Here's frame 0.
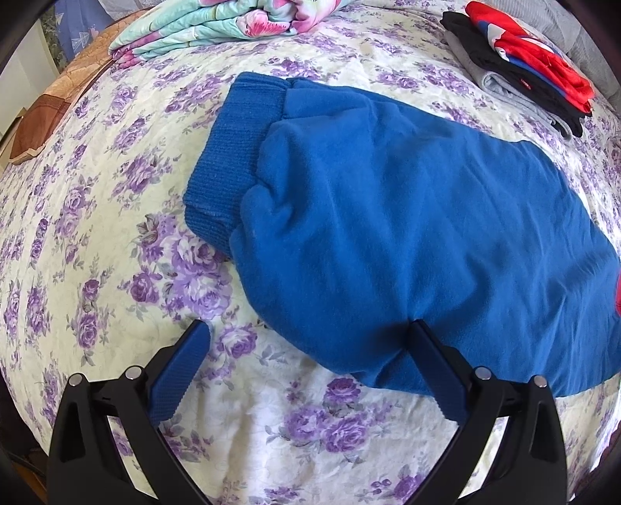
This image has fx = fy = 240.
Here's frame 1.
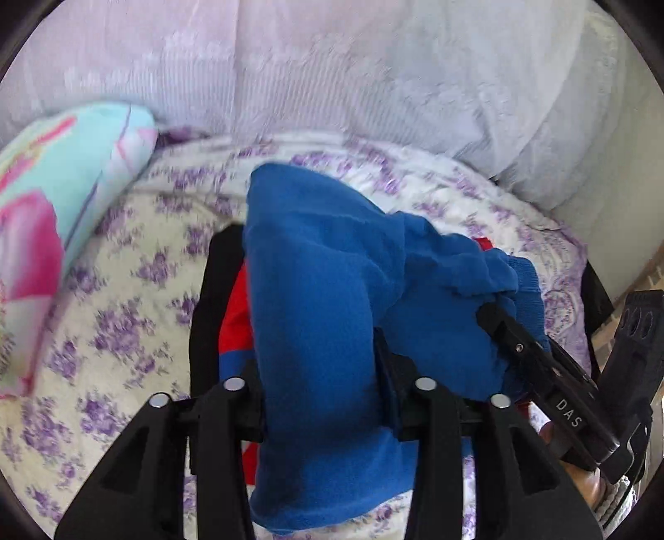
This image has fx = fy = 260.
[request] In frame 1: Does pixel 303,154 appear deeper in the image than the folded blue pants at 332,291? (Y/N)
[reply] Y
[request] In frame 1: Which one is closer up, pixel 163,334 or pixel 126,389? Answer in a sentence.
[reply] It looks like pixel 126,389 is nearer.
